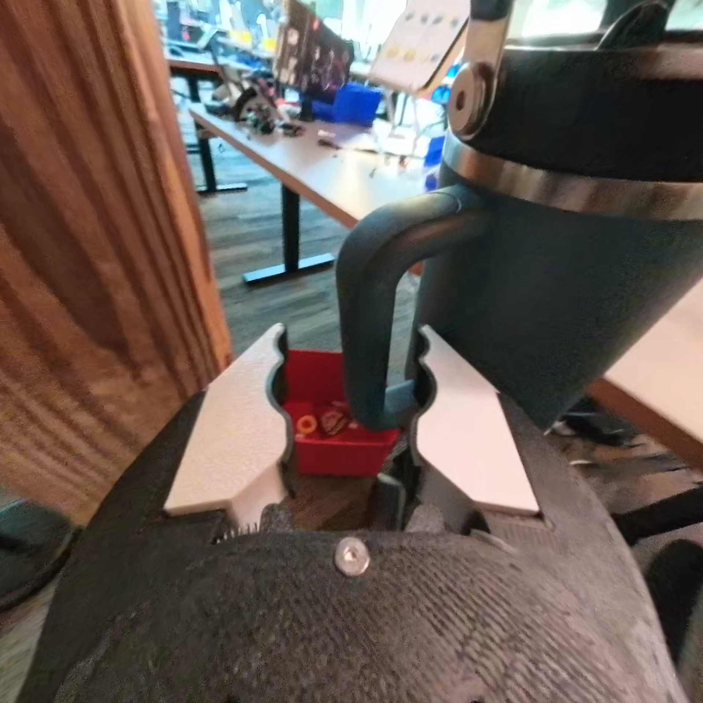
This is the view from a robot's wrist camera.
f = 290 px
Relative to the camera, the spot at column 555, row 506 sits at a depth of 6.1 cm.
From the viewpoint of this photo, the spot at column 282, row 162 is 72.9 cm away.
Seen from the camera, of the spot at column 369, row 587 and the spot at column 536, row 43 the further one is the spot at column 536, row 43.
The camera's distance to the spot at column 353, row 74 comes out to 263.5 cm.
Of the spot at column 179, row 87 and the spot at column 364, row 345, the camera is farther from the spot at column 179, row 87.
Measured point to point, the spot at column 555, row 506 and the spot at column 179, row 87 are 335.1 cm apart.
